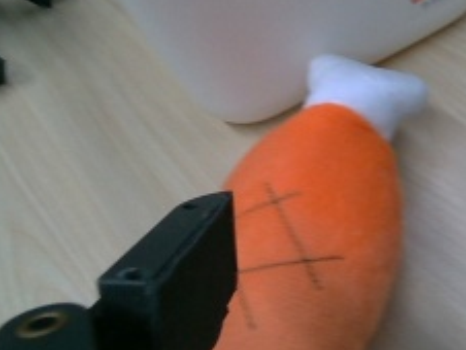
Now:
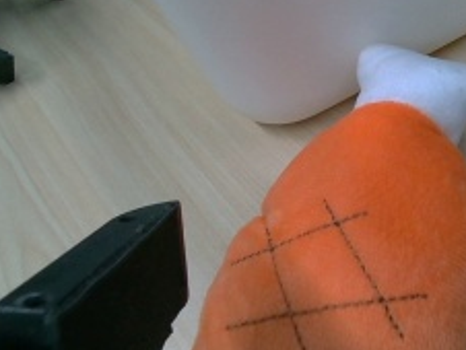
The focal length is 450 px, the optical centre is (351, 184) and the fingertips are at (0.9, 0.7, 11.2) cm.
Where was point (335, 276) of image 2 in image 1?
[270, 243]
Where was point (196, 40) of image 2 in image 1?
[167, 49]
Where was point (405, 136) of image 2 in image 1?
[338, 132]
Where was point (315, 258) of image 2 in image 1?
[256, 229]
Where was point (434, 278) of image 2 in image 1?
[349, 245]
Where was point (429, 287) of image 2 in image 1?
[345, 251]
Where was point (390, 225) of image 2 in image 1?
[318, 203]
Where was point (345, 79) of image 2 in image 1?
[299, 84]
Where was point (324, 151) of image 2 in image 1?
[271, 144]
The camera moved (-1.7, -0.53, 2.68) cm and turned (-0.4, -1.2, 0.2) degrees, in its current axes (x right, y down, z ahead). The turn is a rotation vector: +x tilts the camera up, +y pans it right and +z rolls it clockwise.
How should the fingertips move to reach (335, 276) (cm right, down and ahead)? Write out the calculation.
Match in image 1: (270, 243)
Lens distortion: small
Corrected for the turn = (270, 243) rotated by (0.4, 1.2, -0.2) degrees = (280, 240)
Shift in x = 280 − 335 = -55 px
Pixels from centre = 280 − 351 = -71 px
Depth = (focal length × move right − pixels from centre × move ahead) / shift = (450 × (-1.7) − (-71) × 2.68) / (-55) = (-765 − (-190.28)) / (-55) = -574.72 / (-55) = 10.4 cm
Right of the camera = (x − centre x) × depth / focal length = (335 − 351) × 10.4 / 450 = -0.4 cm
Down from the camera = (y − centre y) × depth / focal length = (276 − 184) × 10.4 / 450 = 2.1 cm
From the fingertips = (right, down, depth) − fingertips = (-0.4, 2.1, 10.4) − (0.9, 0.7, 11.2) = (-1.3, 1.4, -0.8) cm
Between the fingers? maybe
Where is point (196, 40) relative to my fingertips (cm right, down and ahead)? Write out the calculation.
Match in image 1: (167, 49)
Lens distortion: small
Corrected for the turn = (167, 49) rotated by (0.4, 1.2, -0.2) degrees = (177, 47)
Shift in x = 177 − 196 = -19 px
Pixels from centre = 177 − 351 = -174 px
Depth = (focal length × move right − pixels from centre × move ahead) / shift = (450 × (-1.7) − (-174) × 2.68) / (-19) = (-765 − (-466.32)) / (-19) = -298.68 / (-19) = 15.7 cm
Right of the camera = (x − centre x) × depth / focal length = (196 − 351) × 15.7 / 450 = -5.4 cm
Down from the camera = (y − centre y) × depth / focal length = (40 − 184) × 15.7 / 450 = -5.0 cm
From the fingertips = (right, down, depth) − fingertips = (-5.4, -5.0, 15.7) − (0.9, 0.7, 11.2) = (-6.3, -5.7, 4.5) cm
Between the fingers? no
